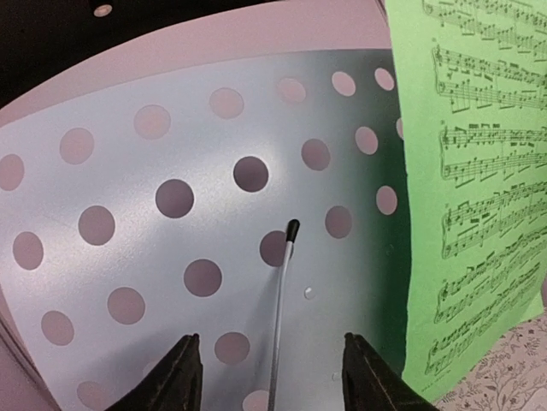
whats the distance gripper tips -> the green sheet located at x=483, y=140
[A] 14.6 centimetres
[B] 31.4 centimetres
[C] 67.5 centimetres
-> [A]
